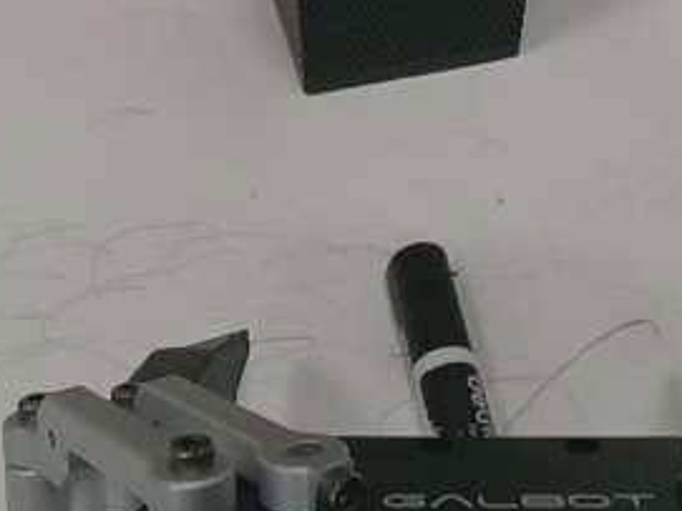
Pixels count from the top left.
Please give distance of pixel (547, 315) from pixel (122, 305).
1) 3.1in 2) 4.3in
2
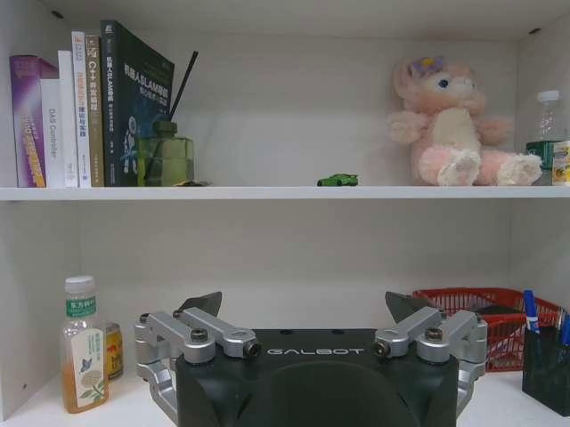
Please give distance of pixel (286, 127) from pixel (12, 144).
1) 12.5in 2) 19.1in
2
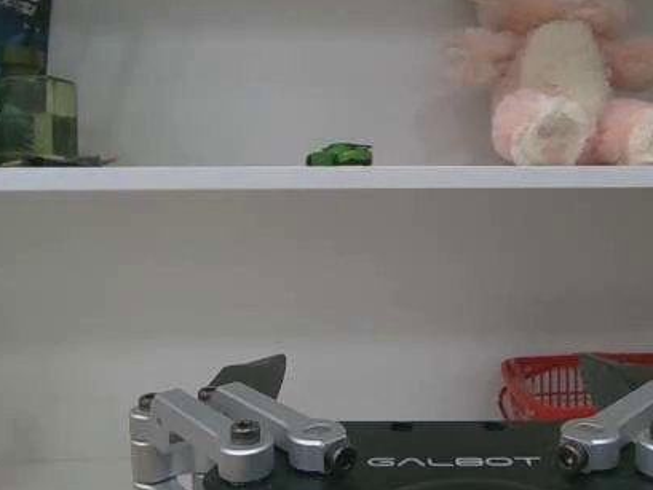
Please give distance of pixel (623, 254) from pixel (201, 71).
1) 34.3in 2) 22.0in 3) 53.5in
2
